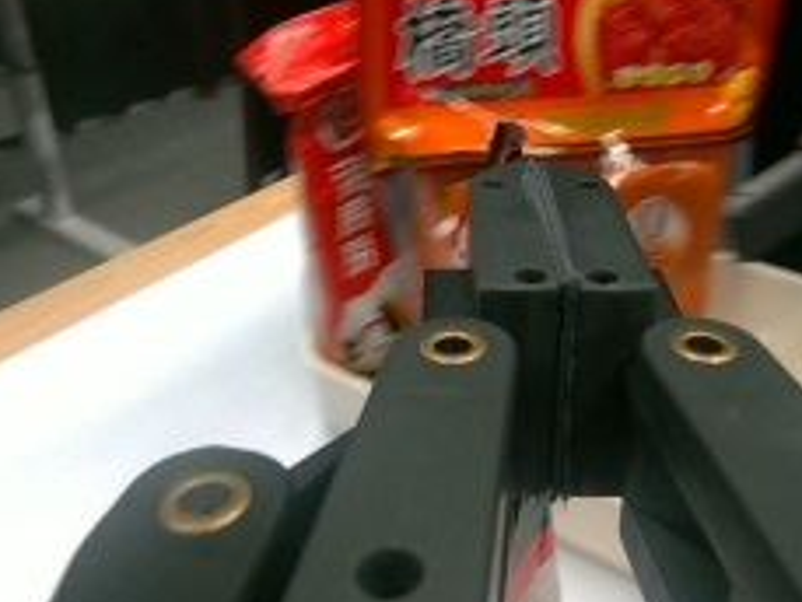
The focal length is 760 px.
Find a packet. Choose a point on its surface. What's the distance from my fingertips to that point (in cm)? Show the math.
Where the fingertips would meet: at (520, 226), depth ~ 10.8 cm
Packet: at (586, 40), depth ~ 31.6 cm
Forward = object depth - fingertip depth = 31.6 - 10.8 = 20.8 cm
Right of the fingertips ~ 3.7 cm
Down from the fingertips ~ -8.7 cm
Total distance = sqrt(forward**2 + right**2 + down**2) = sqrt(20.8**2 + 3.7**2 + (-8.7)**2) = 22.8 cm
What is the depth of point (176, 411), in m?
0.395
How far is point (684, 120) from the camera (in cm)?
33.7
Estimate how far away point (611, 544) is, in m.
0.309
